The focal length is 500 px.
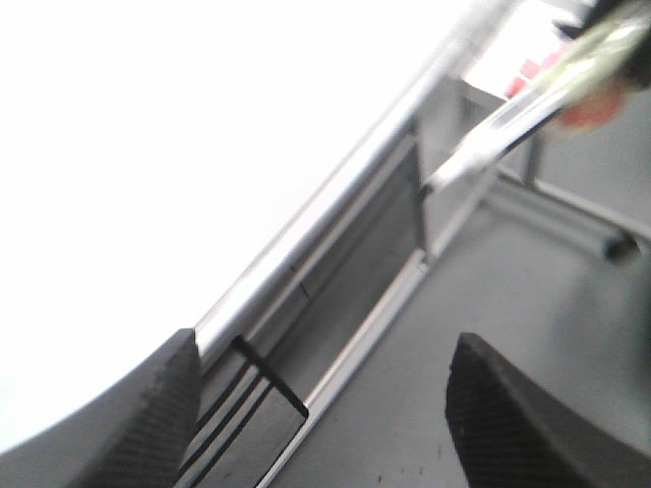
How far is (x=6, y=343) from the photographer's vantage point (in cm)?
28.5

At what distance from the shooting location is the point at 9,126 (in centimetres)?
27.9

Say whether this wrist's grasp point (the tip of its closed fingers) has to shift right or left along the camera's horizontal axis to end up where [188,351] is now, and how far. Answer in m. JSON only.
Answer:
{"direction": "left", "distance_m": 0.027}

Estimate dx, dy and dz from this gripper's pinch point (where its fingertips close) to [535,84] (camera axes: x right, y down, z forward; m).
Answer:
(0.070, -0.079, 0.052)

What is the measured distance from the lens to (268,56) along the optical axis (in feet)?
1.176

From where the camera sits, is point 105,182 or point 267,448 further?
point 267,448

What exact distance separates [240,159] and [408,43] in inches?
7.31

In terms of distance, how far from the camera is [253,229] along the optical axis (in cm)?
36.6

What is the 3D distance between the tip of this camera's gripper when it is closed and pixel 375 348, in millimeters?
1087

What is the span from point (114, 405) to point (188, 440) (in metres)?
0.032

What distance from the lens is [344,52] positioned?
1.292ft

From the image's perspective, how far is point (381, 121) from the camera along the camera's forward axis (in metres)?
0.420

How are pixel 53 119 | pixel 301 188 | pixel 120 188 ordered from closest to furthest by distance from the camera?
pixel 53 119, pixel 120 188, pixel 301 188

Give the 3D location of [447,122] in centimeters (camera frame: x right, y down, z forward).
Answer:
(14.8, -12.4, 61.3)

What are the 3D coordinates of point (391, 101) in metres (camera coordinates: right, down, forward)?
(0.055, -0.104, 0.426)

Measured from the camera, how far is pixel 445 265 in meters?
1.250

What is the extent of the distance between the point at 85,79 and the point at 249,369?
30.2 cm

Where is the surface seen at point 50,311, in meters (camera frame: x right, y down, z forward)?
(-0.161, 0.051, 0.297)

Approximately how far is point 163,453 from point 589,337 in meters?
1.185

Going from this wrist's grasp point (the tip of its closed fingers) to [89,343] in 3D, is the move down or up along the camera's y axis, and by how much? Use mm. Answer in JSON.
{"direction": "down", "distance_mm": 40}

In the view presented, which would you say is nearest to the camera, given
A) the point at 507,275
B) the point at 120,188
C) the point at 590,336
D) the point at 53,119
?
the point at 53,119

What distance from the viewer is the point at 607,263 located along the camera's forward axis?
1.179 metres

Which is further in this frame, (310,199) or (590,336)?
(590,336)

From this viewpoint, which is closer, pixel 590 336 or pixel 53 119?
pixel 53 119

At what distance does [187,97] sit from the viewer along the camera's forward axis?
33.0 cm

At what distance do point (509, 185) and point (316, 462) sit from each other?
0.837 meters
